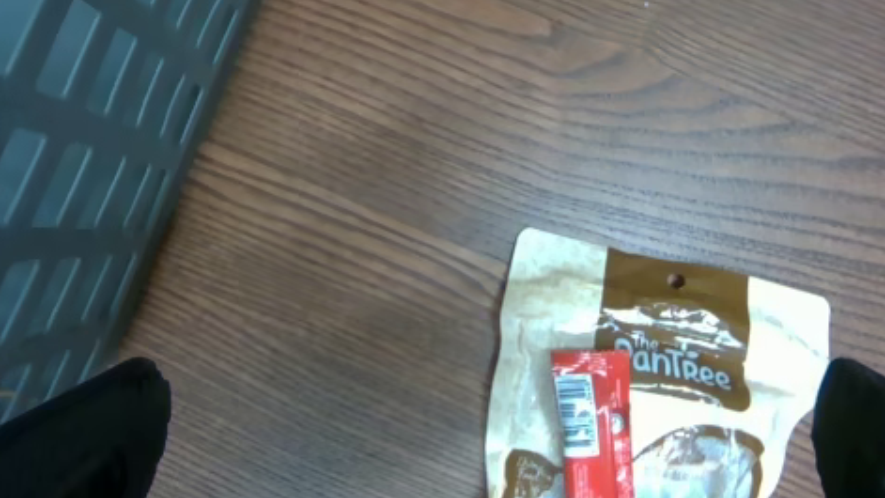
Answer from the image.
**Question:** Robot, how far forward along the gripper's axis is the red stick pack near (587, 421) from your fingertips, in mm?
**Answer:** 114 millimetres

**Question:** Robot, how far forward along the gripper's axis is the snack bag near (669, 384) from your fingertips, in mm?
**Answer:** 128 millimetres

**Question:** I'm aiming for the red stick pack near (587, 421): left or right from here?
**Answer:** right

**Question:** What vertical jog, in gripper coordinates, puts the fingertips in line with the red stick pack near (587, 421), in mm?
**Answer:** down by 132 millimetres

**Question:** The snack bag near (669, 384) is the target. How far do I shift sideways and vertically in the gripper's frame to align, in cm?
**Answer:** right by 8.2 centimetres, down by 12.4 centimetres

